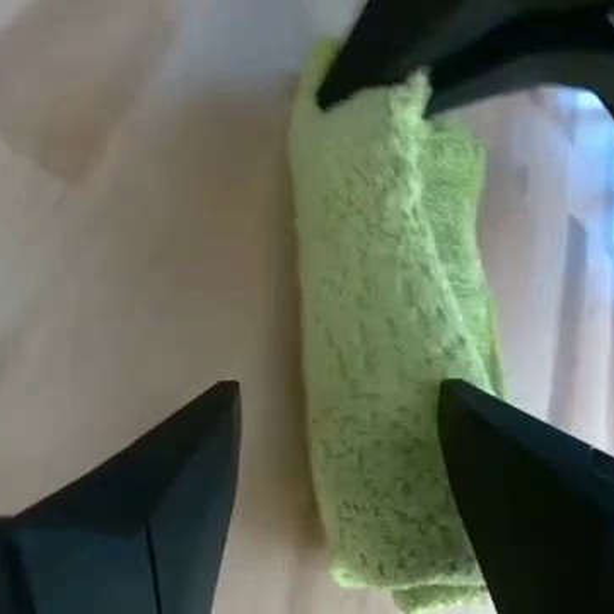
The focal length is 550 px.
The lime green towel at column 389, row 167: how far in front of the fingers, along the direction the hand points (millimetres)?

Estimated 48 mm.

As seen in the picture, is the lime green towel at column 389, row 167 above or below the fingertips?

The lime green towel at column 389, row 167 appears above the fingertips in the picture.

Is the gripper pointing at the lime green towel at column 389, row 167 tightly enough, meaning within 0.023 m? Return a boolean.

false

